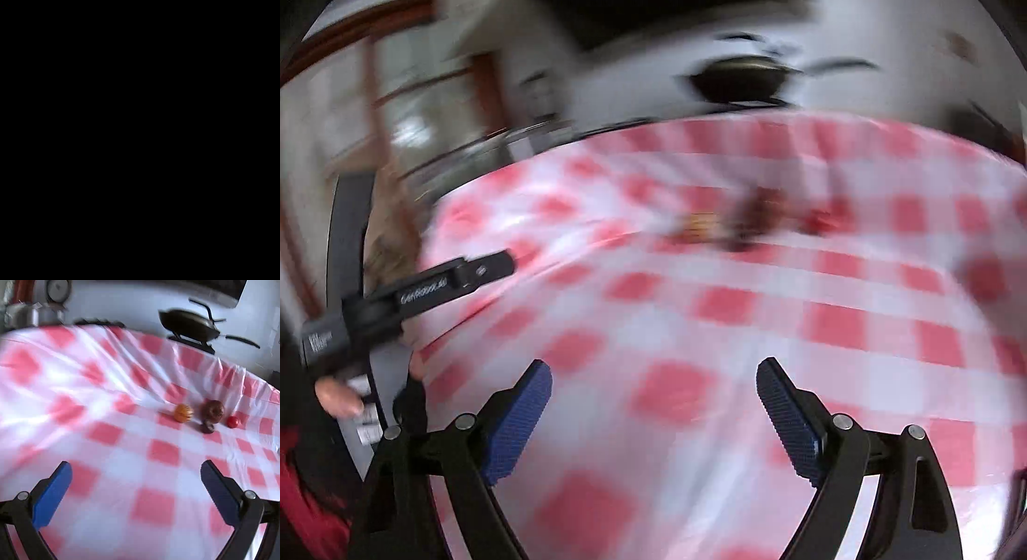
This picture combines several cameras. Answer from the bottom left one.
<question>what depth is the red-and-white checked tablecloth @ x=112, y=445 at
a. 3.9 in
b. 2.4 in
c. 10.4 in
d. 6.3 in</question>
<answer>c. 10.4 in</answer>
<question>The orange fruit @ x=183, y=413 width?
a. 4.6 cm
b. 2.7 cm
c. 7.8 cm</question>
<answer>a. 4.6 cm</answer>
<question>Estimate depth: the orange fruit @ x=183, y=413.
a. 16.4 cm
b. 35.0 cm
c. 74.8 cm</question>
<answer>b. 35.0 cm</answer>
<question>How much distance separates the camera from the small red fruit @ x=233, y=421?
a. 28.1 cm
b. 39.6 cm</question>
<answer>b. 39.6 cm</answer>
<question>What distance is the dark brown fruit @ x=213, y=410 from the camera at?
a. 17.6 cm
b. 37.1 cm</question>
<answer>b. 37.1 cm</answer>
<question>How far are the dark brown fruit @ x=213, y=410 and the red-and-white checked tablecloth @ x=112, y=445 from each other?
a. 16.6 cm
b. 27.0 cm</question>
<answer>b. 27.0 cm</answer>
